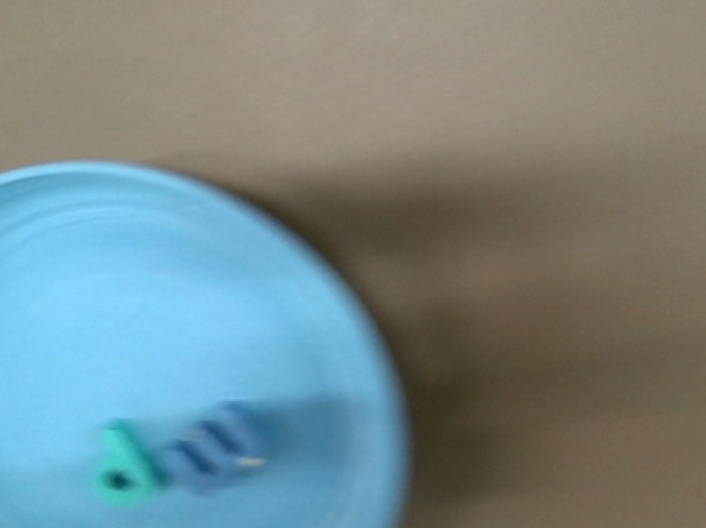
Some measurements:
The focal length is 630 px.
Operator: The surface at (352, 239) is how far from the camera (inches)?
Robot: Roughly 8 in.
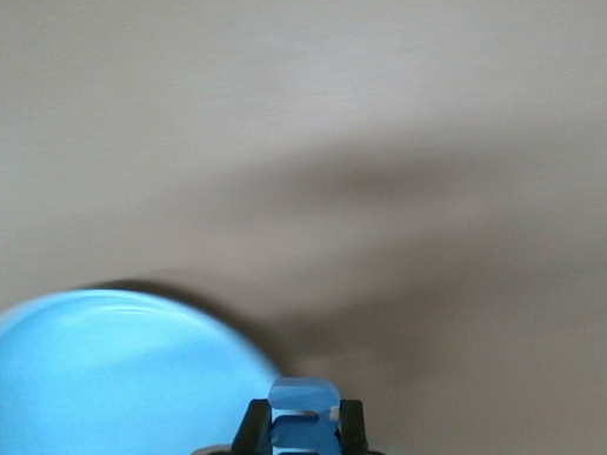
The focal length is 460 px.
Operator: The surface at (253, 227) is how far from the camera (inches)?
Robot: Roughly 10 in.
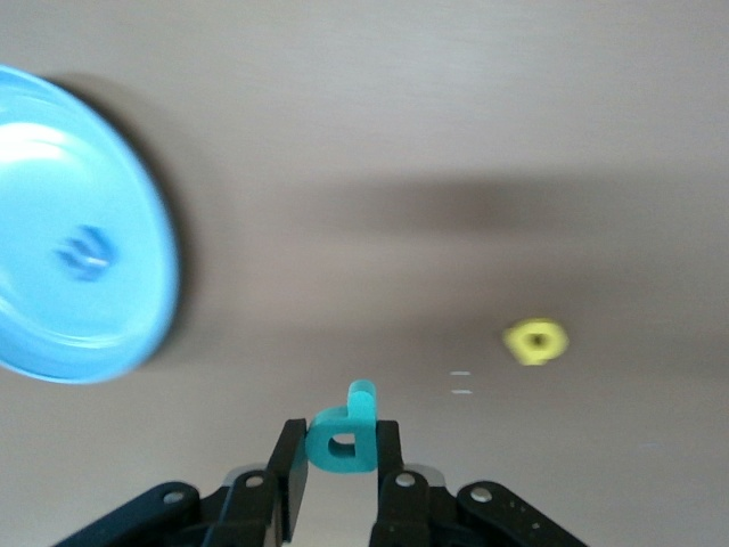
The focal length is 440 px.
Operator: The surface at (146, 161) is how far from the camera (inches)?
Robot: Roughly 10 in.
